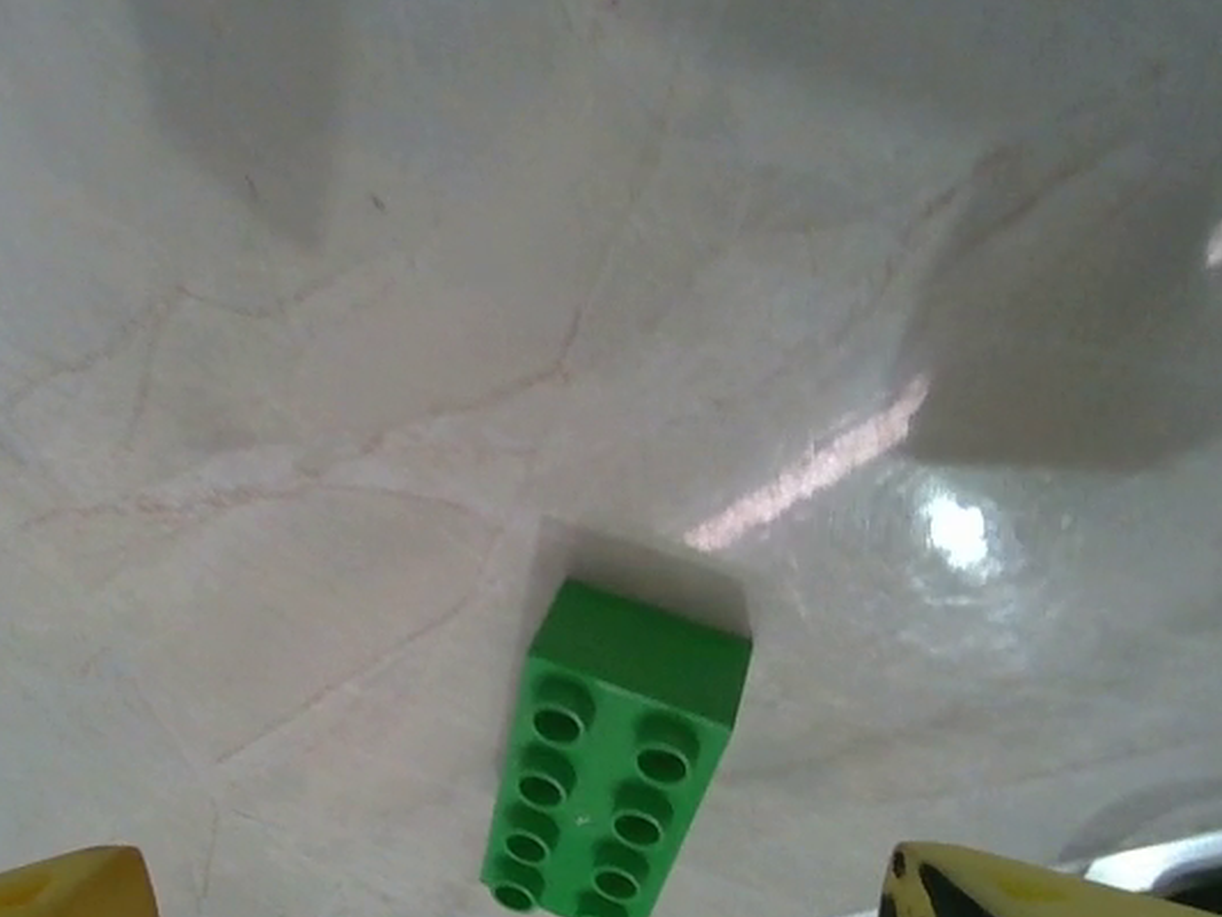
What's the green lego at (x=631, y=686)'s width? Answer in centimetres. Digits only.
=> 3.1
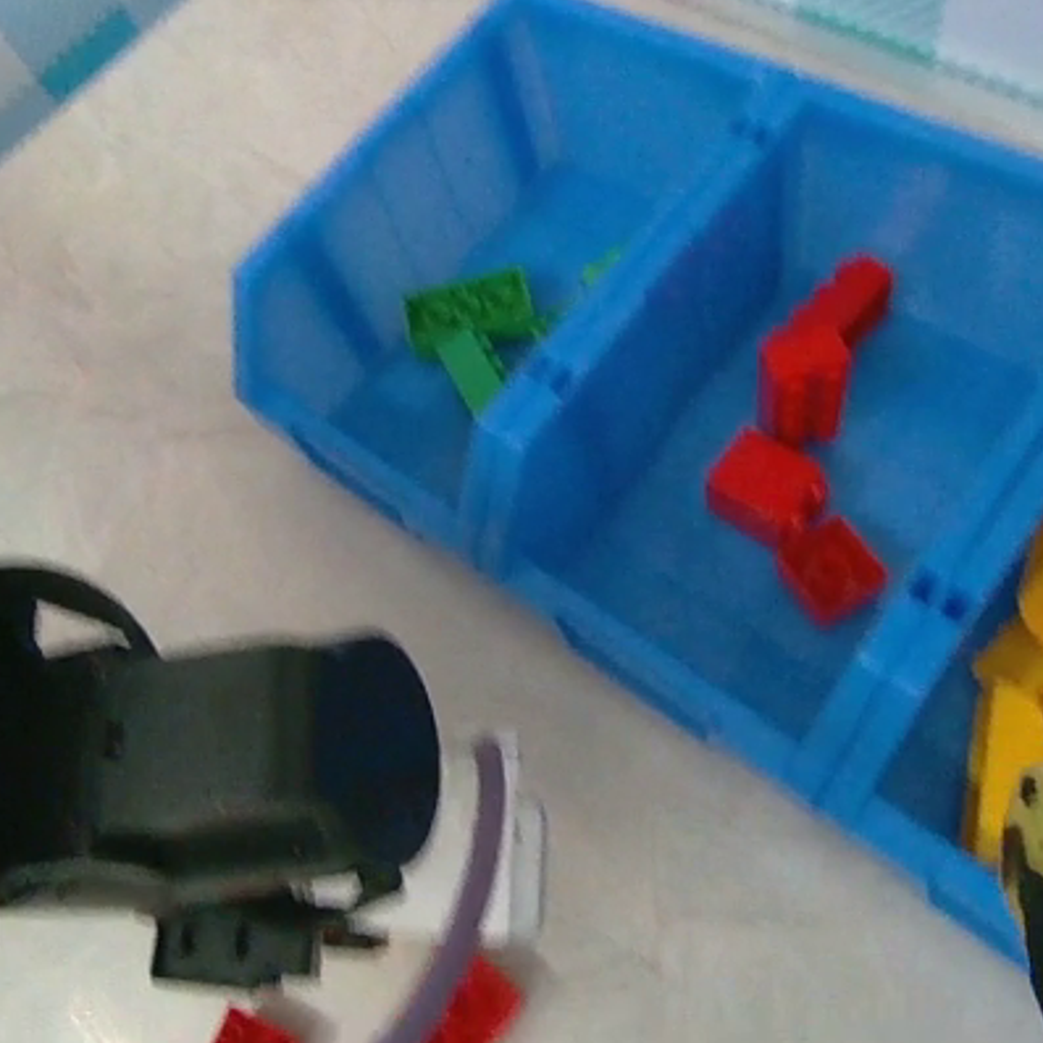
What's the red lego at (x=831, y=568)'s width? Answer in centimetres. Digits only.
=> 3.5
